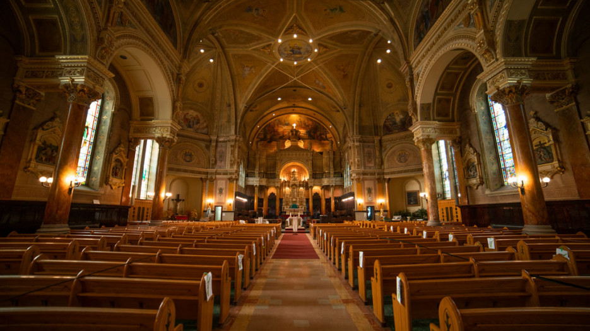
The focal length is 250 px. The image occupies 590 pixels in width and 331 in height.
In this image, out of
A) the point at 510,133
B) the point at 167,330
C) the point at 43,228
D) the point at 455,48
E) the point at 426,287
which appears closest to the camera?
the point at 167,330

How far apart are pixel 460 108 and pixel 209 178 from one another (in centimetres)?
1968

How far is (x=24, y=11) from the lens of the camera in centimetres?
765

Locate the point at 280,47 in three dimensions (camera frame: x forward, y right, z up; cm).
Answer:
(1953, -115, 932)

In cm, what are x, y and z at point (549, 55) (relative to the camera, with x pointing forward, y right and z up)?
(866, 893, 385)

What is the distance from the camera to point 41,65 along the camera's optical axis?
26.8ft

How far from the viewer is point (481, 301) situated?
226 centimetres

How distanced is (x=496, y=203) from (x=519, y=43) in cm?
692

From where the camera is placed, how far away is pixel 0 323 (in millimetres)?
1421

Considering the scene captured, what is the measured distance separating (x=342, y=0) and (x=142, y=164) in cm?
1681

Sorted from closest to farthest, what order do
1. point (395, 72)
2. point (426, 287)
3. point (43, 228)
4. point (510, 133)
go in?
point (426, 287) → point (43, 228) → point (510, 133) → point (395, 72)

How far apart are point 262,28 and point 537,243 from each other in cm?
1881

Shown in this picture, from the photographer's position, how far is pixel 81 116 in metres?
7.54

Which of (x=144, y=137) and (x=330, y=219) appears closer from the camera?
(x=144, y=137)

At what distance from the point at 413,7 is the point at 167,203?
22.0 m

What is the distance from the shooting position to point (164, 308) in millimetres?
1389

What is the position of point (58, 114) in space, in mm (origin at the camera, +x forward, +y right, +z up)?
(9805, -9387, 2028)

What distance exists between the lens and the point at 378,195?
2258 cm

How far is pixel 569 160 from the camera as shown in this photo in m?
8.78

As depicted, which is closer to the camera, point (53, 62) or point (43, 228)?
point (43, 228)

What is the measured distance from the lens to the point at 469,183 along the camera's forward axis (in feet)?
44.9

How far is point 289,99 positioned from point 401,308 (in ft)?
91.7

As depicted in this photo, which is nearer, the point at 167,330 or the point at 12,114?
the point at 167,330
